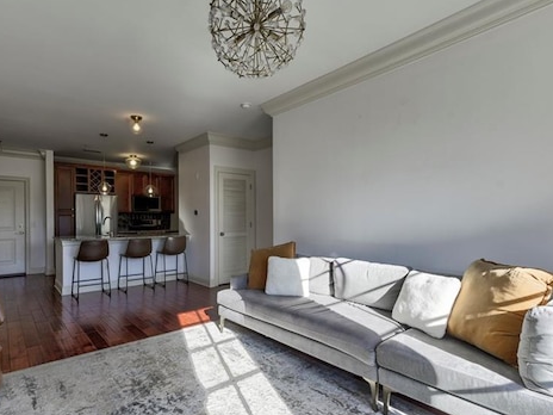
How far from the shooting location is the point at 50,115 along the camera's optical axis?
4219mm

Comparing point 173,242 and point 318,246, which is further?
point 173,242

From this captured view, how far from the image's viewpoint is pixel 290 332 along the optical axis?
2.65 metres

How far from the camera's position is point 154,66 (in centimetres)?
306

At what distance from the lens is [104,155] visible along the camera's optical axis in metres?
7.01

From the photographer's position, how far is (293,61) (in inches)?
124

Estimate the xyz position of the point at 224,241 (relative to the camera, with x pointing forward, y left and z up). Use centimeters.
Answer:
(573, 95, -62)

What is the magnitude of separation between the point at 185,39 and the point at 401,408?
3.09 meters

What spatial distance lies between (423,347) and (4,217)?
7619 mm

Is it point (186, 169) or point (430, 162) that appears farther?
point (186, 169)

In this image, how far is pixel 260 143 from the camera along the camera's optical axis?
20.0 feet

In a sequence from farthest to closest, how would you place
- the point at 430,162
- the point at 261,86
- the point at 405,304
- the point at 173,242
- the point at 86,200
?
the point at 86,200 → the point at 173,242 → the point at 261,86 → the point at 430,162 → the point at 405,304

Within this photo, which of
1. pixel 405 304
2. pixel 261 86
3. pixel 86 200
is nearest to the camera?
pixel 405 304

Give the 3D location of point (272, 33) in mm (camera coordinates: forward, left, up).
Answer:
(1850, 36, 946)

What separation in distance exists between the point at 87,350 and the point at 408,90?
12.2 feet

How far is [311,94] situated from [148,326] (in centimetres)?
315

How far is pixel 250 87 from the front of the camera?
3.69 meters

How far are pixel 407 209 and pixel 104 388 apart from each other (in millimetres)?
2838

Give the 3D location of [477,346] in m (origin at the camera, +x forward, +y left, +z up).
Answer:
(2.00, -1.15, -0.82)

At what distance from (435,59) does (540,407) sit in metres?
2.50

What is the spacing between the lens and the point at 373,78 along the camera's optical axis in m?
3.31

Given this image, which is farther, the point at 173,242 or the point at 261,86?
the point at 173,242

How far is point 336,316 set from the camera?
98.9 inches
